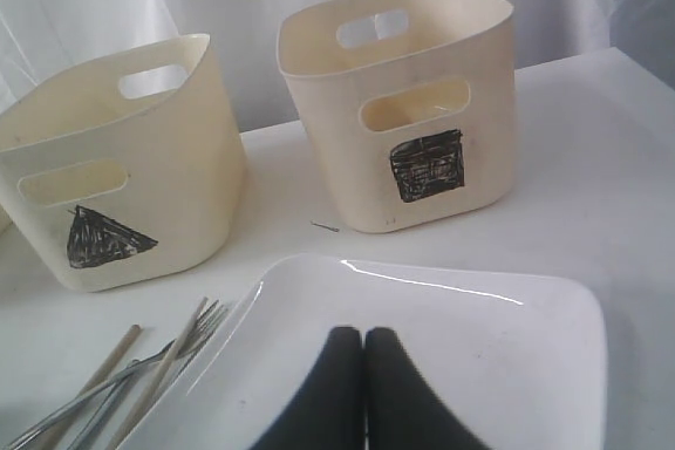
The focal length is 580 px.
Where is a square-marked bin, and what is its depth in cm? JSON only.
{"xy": [407, 114], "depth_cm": 55.1}
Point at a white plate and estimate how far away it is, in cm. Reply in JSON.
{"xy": [509, 347], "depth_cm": 30.0}
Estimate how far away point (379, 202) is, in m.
0.399
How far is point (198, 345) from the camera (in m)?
0.367
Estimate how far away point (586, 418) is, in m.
0.255
